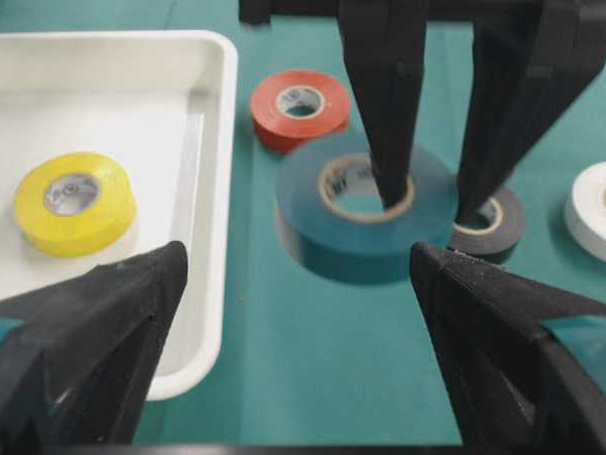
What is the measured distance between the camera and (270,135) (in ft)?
1.513

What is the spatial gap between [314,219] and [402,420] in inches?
6.70

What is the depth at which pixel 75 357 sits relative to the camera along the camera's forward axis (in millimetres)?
103

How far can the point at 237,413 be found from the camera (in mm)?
351

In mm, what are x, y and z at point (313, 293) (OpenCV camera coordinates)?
(7, 41, 398)

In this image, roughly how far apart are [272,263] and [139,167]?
0.418ft

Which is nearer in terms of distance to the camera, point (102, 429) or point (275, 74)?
point (102, 429)

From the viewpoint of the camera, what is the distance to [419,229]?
0.225m

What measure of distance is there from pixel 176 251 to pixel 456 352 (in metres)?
0.070

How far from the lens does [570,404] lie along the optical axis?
0.287ft

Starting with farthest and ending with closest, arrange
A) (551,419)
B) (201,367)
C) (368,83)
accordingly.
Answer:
(201,367)
(368,83)
(551,419)

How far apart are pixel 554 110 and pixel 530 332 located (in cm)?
13.4

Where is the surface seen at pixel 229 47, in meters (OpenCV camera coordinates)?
(-0.055, -0.135, 0.477)

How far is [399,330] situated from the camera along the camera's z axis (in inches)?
15.09

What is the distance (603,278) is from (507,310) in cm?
34.0

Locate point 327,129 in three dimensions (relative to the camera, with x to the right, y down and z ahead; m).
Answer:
(0.018, -0.071, 0.460)

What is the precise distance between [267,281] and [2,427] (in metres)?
0.318

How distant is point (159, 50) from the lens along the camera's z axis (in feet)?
1.603

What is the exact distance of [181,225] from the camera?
16.80 inches

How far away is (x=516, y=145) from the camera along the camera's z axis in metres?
0.219

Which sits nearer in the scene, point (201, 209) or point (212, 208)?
point (212, 208)

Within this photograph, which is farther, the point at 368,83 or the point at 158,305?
the point at 368,83

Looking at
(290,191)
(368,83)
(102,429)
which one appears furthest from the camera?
(290,191)
